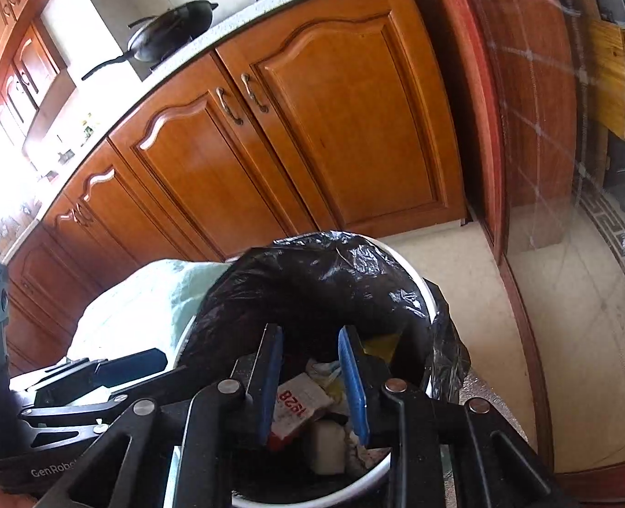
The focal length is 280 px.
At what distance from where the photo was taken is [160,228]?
0.94 metres

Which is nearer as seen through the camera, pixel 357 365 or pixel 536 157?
pixel 357 365

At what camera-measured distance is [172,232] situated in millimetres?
945

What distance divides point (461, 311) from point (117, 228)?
1249 mm

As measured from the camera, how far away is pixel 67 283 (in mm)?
1114

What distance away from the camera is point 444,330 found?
0.12 m

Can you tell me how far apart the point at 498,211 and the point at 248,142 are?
64.5 centimetres

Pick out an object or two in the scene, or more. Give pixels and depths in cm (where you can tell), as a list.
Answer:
- carton (299, 401): 24.6 cm
- dark pan (170, 31)

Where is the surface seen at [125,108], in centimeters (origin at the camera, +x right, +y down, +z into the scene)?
(-51.6, -40.9, 58.6)

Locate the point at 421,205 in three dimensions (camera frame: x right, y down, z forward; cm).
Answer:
(31.3, -13.9, 76.8)

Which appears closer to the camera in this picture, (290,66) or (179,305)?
(179,305)

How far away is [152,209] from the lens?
0.87 m

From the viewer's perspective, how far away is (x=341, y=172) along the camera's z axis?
28.50 inches

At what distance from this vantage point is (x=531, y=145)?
0.32m

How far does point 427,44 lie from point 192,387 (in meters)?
0.69

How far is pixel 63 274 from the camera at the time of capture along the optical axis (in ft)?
3.60

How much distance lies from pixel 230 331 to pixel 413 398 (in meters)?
0.20

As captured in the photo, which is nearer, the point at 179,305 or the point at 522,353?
the point at 179,305
